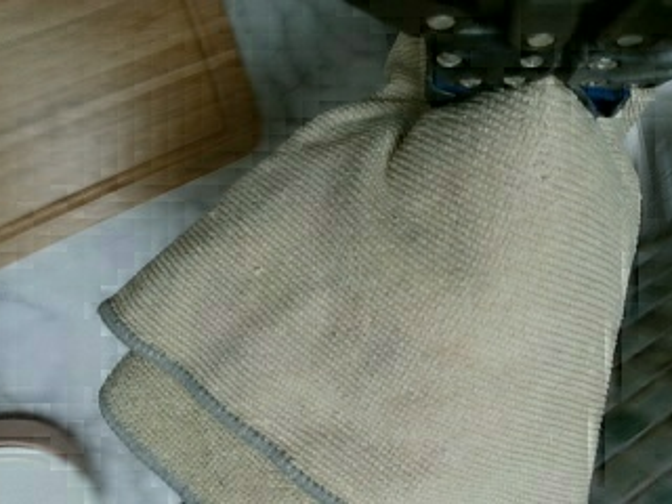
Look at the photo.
- How far does the camera sit from pixel <64, 416>?
- 51.3 centimeters
- Pixel <19, 402>: less than 110 centimeters from camera? Write 1 for yes and 0 for no.
- 1
- What's the depth to pixel <358, 64>?
- 52.7 centimeters
- Pixel <219, 43>: less than 120 centimeters from camera? Write 1 for yes and 0 for no.
- 1
- What's the depth to pixel <154, 93>?
- 47.8 centimeters
- Check whether the distance from the camera to pixel <40, 133> exceeds 64 centimeters. Write 1 for yes and 0 for no.
- 0
- How far do you reckon pixel <40, 133> is from pixel <19, 402>?
- 19.9 centimeters
- Straight-line distance, pixel <154, 93> to pixel <358, 64>?
- 16.1 centimeters
